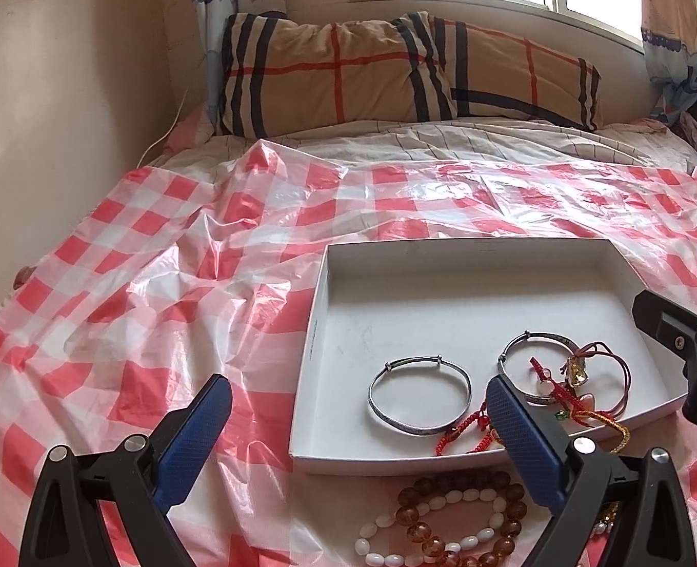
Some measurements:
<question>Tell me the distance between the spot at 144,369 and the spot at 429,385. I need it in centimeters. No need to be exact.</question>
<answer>22 cm</answer>
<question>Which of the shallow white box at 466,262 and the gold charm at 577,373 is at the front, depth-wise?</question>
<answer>The gold charm</answer>
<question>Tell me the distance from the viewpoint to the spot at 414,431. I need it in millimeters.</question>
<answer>172 mm</answer>
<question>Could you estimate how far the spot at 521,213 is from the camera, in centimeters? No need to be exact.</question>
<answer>38 cm</answer>
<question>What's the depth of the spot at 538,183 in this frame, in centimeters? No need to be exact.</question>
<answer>44 cm</answer>
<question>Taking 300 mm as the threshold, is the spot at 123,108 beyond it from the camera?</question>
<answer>Yes</answer>
